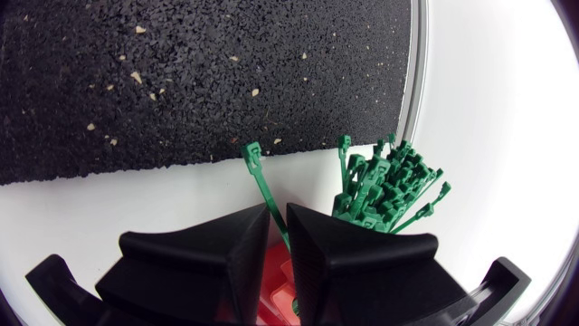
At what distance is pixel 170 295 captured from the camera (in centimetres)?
2.9

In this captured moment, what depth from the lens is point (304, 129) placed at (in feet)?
0.505

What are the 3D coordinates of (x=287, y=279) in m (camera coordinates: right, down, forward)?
(0.004, 0.084, 0.119)

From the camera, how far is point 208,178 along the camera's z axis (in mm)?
119

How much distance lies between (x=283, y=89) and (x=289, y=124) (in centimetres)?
2.6

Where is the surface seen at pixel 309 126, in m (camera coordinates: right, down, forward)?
(0.022, -0.020, 0.157)

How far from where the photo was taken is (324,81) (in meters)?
0.152

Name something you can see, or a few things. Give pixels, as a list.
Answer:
- green cable tie [258,172]

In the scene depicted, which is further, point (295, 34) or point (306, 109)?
point (306, 109)

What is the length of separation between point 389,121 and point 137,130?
334mm

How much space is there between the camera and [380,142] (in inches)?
6.23

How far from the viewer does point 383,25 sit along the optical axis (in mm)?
200

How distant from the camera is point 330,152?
0.203 m

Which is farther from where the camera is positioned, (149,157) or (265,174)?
(265,174)

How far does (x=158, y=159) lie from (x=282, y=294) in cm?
10.7

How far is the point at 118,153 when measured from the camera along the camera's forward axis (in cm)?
7.0

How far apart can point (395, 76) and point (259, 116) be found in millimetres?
268

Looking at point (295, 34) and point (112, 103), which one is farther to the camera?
point (295, 34)
